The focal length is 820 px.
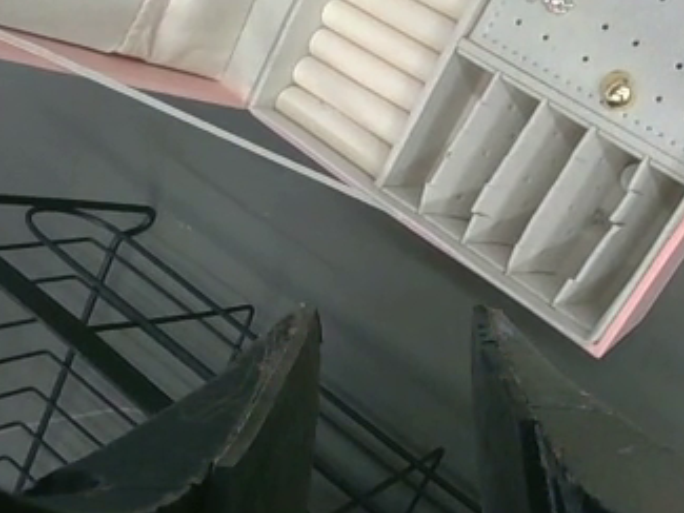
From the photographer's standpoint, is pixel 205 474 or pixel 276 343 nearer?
pixel 205 474

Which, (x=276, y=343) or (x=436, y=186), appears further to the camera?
(x=436, y=186)

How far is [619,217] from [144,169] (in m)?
0.295

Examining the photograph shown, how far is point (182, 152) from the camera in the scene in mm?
462

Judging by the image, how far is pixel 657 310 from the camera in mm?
341

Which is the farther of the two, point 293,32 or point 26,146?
point 26,146

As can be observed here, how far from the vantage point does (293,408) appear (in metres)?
0.109

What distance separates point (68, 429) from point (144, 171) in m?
0.172

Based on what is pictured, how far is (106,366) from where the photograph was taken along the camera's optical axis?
0.953ft

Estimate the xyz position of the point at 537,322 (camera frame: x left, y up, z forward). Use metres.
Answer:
(-0.088, -0.030, 0.368)

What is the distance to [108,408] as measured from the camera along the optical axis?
0.502m

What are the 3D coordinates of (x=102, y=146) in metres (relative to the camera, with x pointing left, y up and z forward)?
(0.142, 0.066, 0.492)

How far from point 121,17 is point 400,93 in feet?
0.352

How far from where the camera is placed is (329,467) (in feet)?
1.388

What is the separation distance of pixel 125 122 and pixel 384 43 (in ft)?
0.710

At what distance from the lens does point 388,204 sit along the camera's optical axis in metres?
0.304

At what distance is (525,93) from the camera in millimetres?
292

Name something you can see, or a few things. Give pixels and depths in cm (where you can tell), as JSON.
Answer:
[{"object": "black wire basket", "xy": [17, 286]}, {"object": "gold stud", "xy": [615, 89], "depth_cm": 26.6}]
